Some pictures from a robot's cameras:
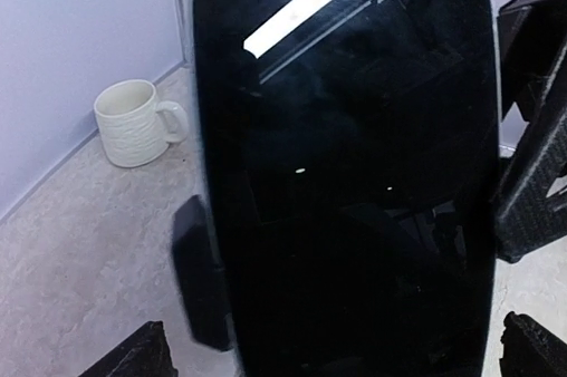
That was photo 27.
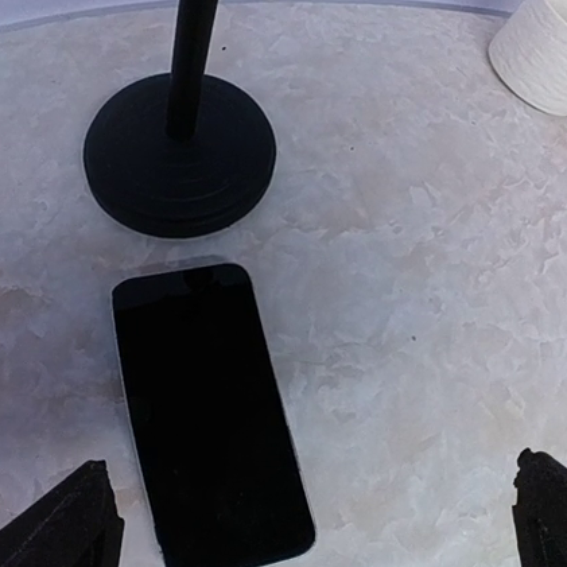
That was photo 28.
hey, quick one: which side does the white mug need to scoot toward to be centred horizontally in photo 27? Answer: right
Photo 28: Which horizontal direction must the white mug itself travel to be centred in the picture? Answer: left
